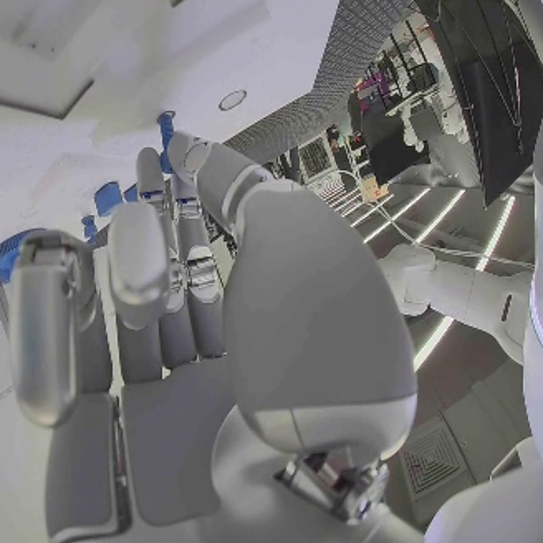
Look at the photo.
- range to the spot at [328, 50]: 149 mm
- range to the spot at [260, 9]: 68 mm
- range to the spot at [163, 78]: 79 mm
- range to the spot at [85, 32]: 28 mm
